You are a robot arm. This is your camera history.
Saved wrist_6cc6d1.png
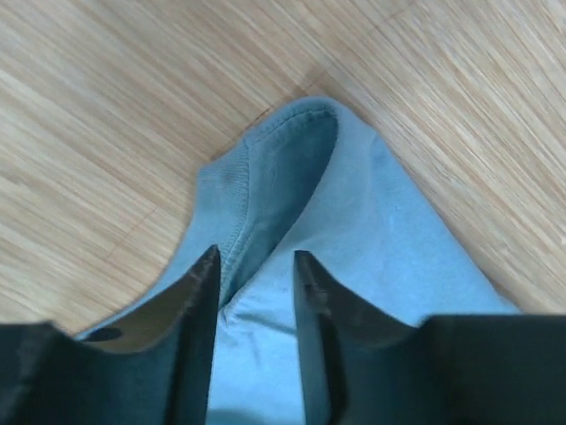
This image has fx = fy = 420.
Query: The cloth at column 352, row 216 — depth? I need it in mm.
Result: 175 mm
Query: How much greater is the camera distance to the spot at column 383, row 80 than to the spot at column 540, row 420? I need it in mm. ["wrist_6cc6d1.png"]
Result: 131 mm
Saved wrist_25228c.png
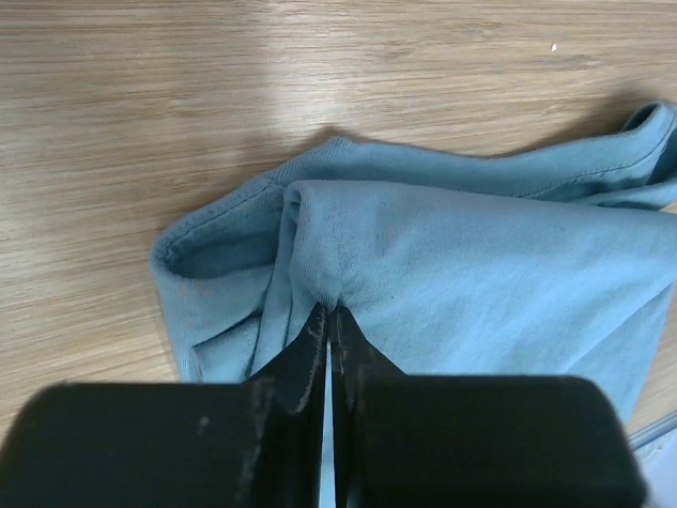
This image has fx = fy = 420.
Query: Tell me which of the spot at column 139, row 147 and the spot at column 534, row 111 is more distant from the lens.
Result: The spot at column 534, row 111
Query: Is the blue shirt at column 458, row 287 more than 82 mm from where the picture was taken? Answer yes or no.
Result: Yes
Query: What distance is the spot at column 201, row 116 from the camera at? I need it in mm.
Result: 114 mm
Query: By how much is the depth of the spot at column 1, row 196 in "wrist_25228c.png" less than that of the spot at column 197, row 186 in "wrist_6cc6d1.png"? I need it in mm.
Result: 69 mm
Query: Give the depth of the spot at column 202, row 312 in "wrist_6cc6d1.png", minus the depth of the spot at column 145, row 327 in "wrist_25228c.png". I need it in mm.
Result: -53 mm
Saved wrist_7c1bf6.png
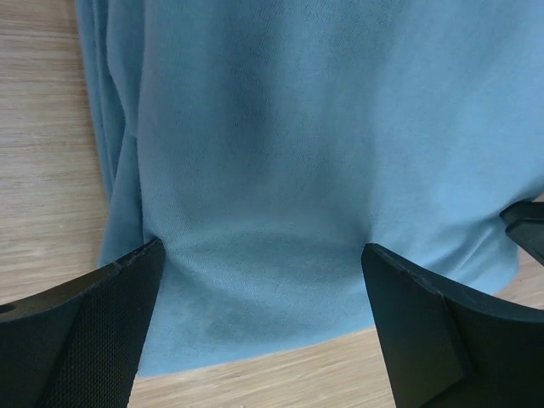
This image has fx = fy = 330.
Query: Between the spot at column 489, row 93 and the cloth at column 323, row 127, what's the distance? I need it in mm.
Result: 85 mm
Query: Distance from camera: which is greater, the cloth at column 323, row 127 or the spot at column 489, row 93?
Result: The spot at column 489, row 93
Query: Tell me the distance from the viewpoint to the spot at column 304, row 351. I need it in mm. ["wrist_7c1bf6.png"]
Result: 252 mm
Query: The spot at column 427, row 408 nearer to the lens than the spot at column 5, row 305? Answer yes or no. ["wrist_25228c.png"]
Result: Yes
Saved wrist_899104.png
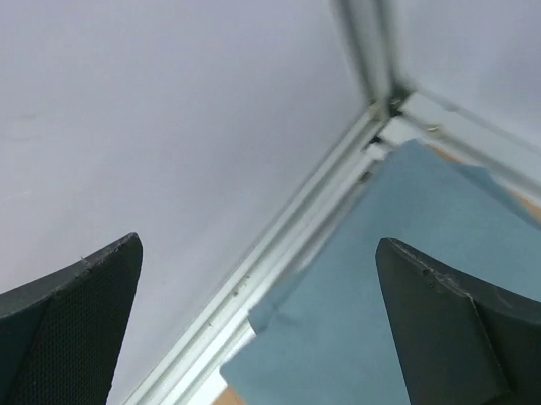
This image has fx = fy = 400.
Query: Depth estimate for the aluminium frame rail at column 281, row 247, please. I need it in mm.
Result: 335 mm
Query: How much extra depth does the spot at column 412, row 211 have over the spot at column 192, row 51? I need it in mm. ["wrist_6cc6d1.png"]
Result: 34 mm
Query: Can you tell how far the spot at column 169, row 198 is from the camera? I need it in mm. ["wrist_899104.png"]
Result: 243 mm
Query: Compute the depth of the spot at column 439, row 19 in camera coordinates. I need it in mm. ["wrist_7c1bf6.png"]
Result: 125 mm
